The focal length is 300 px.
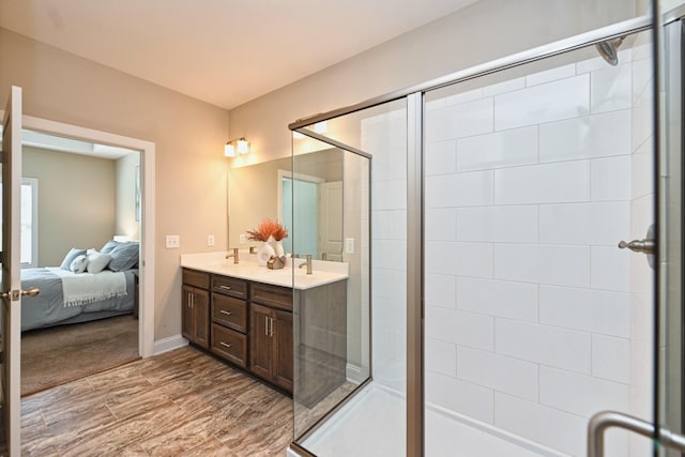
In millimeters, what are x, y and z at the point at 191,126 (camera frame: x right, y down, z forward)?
(-1548, -1040, 3045)

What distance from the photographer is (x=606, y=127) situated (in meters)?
1.35

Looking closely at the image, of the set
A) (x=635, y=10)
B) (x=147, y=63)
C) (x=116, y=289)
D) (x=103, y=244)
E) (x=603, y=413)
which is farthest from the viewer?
(x=103, y=244)

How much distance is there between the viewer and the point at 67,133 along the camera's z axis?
7.44 ft

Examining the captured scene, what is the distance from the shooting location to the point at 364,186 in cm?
211

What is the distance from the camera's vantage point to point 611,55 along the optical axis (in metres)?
1.09

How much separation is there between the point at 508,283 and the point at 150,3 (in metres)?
2.63

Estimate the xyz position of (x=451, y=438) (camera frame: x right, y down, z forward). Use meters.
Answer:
(0.61, 1.17, 1.66)

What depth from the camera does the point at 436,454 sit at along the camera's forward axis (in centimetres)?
155

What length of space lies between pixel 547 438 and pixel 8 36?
4.10m

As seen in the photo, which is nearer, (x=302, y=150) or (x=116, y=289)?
(x=302, y=150)

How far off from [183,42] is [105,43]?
0.58 m

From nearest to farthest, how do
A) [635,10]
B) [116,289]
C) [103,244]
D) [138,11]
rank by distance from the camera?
[635,10]
[138,11]
[116,289]
[103,244]

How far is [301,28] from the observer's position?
78.9 inches

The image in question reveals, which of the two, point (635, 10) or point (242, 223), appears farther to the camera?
point (242, 223)

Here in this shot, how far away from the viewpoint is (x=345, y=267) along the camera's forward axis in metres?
2.15

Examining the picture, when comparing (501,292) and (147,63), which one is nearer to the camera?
(501,292)

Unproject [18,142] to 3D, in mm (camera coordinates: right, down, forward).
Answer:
(-1627, -430, 1497)

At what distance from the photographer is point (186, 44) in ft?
7.16

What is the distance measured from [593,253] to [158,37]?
2.96m

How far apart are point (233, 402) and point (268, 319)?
0.59 meters

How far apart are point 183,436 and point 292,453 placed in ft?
2.24

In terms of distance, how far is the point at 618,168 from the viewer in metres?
1.32
